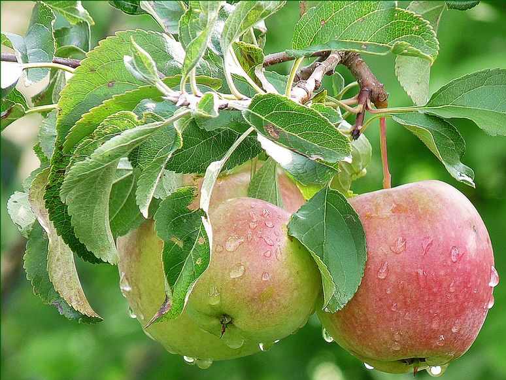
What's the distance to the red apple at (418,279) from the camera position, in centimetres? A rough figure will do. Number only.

41

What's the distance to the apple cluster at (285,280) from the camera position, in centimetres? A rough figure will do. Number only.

41

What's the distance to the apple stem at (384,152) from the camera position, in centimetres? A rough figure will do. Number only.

46

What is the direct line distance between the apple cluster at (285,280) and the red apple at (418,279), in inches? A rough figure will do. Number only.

2

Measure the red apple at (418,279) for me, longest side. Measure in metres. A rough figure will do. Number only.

0.07

